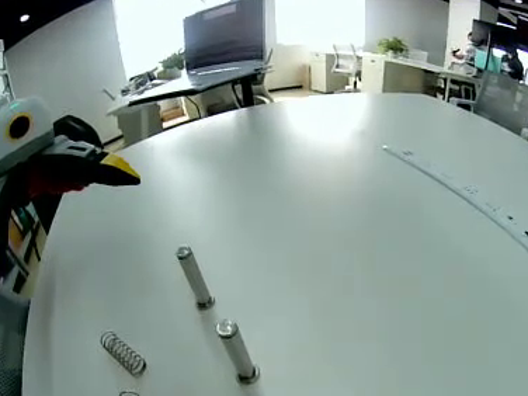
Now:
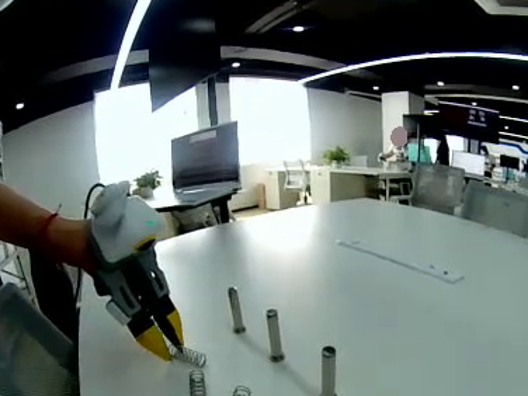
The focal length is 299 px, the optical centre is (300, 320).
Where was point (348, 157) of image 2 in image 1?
[407, 49]
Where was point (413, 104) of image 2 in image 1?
[485, 13]
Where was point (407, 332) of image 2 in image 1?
[463, 345]
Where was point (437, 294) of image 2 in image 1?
[513, 270]
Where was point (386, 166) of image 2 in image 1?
[448, 66]
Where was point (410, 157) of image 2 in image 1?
[477, 63]
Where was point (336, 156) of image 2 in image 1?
[393, 46]
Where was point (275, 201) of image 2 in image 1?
[322, 83]
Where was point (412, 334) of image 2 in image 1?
[468, 353]
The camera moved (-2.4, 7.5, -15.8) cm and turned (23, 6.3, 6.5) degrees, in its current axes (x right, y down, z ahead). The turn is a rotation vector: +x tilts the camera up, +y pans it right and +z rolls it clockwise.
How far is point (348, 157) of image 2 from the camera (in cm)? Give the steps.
Same point in image 1: (407, 49)
Lens distortion: too large to triangulate
Depth ≈ 416.0 cm
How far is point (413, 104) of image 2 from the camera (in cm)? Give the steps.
Same point in image 1: (485, 13)
Lens distortion: too large to triangulate
Depth ≈ 440.8 cm
